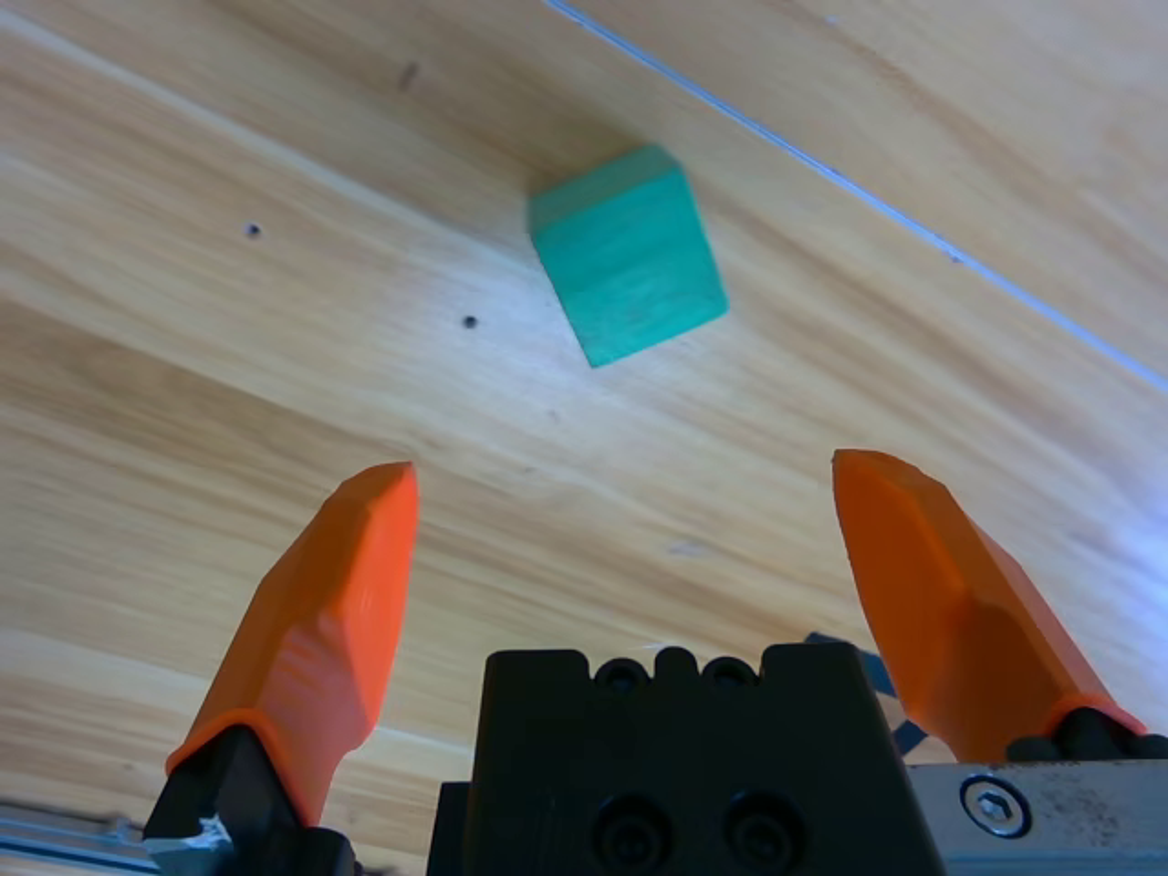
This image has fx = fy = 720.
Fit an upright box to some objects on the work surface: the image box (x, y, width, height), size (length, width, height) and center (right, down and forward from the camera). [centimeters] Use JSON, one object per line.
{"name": "green block", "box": [529, 146, 199, 221], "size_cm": [4.2, 3.9, 4.2], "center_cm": [1.1, -5.2, 19.8]}

